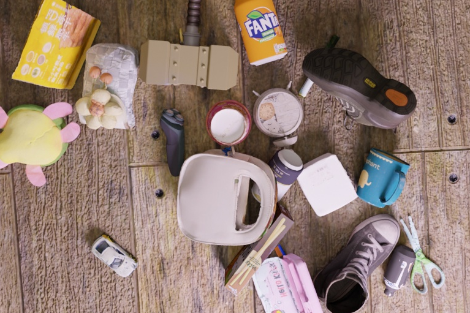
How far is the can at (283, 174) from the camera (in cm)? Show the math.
Opposite edges: (295, 152), (260, 202)
Physical span ≈ 12.5 cm
Apparent span = √((295 - 260)² + (202 - 152)²) = 61 px
Focal length ≈ 560 px
Depth = focal length × physical span / apparent span = 560 × 12.5 / 61 = 114.8 cm
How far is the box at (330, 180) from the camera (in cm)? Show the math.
Opposite edges: (312, 160), (339, 208)
Physical span ≈ 11.7 cm
Apparent span = √((339 - 312)² + (208 - 160)²) = 55 px
Depth = focal length × physical span / apparent span = 560 × 11.7 / 55 = 119.1 cm
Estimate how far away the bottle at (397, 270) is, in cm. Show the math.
Opposite edges: (406, 246), (388, 296)
Physical span ≈ 11.2 cm
Apparent span = √((406 - 388)² + (296 - 246)²) = 53 px
Depth = focal length × physical span / apparent span = 560 × 11.2 / 53 = 118.3 cm
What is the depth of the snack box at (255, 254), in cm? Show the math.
Opposite edges: (288, 211), (226, 288)
Physical span ≈ 20.2 cm
Apparent span = √((288 - 226)² + (288 - 211)²) = 99 px
Depth = focal length × physical span / apparent span = 560 × 20.2 / 99 = 114.3 cm
